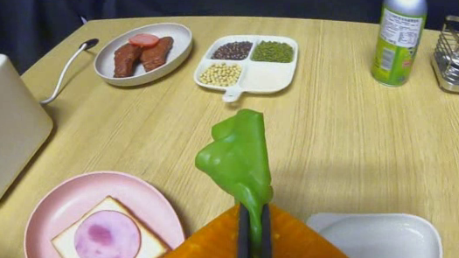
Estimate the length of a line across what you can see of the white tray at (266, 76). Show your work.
Real size ~ 16.6 cm
Opposite edges: (194, 70), (296, 66)
Size in pixels = sqrt((296 - 194)**2 + (70 - 66)**2) = 102 px
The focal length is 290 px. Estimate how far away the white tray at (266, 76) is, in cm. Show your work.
Depth = focal length * real size / size in pixels = 290 * 16.6 / 102 = 47.2 cm
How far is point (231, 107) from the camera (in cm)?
40.7
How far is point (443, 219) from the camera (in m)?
0.227
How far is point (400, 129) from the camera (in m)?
0.337
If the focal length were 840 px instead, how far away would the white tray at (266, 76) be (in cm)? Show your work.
Depth = focal length * real size / size in pixels = 840 * 16.6 / 102 = 136.7 cm
